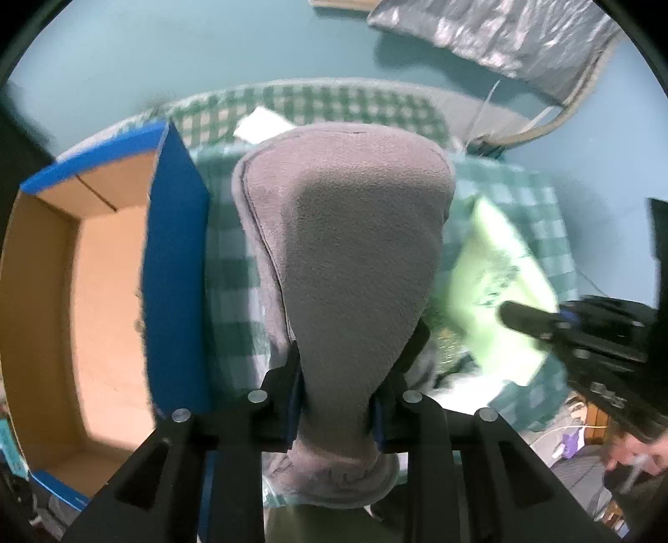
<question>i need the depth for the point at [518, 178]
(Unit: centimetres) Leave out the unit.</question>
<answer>30.6</answer>
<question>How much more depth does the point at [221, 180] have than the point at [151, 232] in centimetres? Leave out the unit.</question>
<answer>12.0</answer>
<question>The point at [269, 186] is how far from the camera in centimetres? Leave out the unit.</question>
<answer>12.2</answer>
